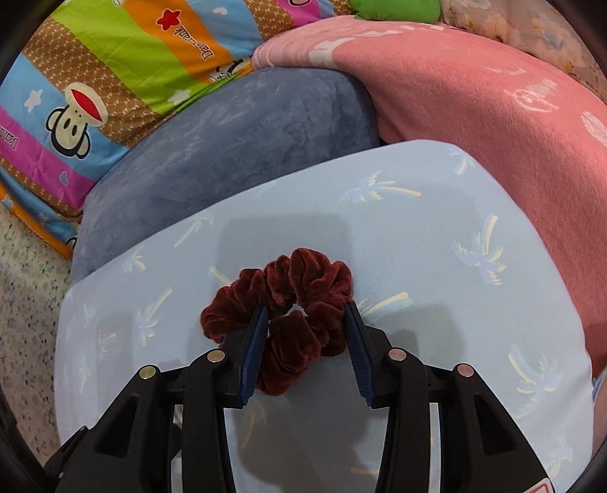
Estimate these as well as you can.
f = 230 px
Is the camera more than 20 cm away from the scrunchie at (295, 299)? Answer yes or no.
no
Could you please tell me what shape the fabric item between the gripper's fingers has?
It is a gathered, ruffled ring with a small hole in the middle.
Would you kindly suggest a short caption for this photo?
Gripper reaching for a dark red scrunchie
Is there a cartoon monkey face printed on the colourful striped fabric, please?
Yes, there is.
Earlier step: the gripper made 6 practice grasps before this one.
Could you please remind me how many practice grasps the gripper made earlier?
The gripper made 6 practice grasps earlier.
